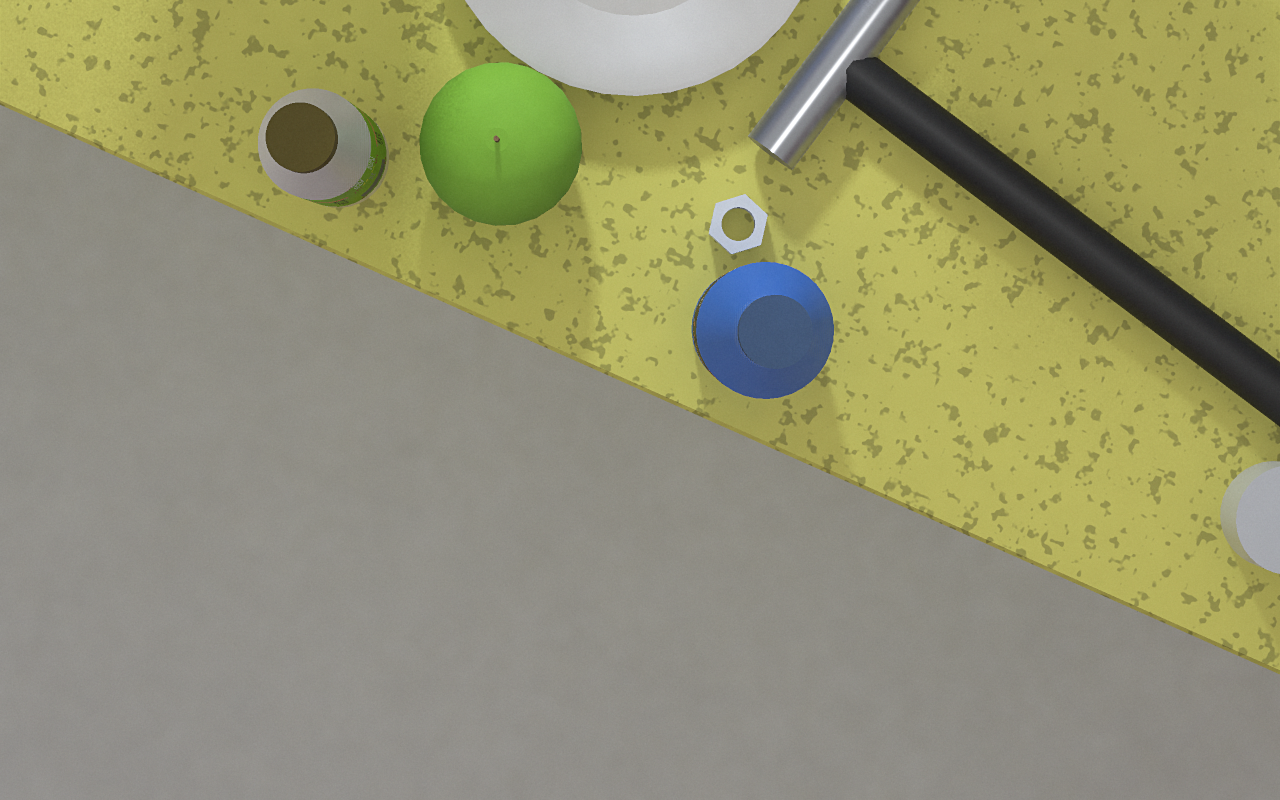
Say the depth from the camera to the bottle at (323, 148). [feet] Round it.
4 ft.
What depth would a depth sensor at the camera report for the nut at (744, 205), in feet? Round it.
4 ft.
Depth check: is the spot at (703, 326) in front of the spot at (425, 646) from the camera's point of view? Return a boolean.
True
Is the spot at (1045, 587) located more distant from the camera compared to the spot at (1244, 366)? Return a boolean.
True
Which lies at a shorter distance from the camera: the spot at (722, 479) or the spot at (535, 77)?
The spot at (535, 77).
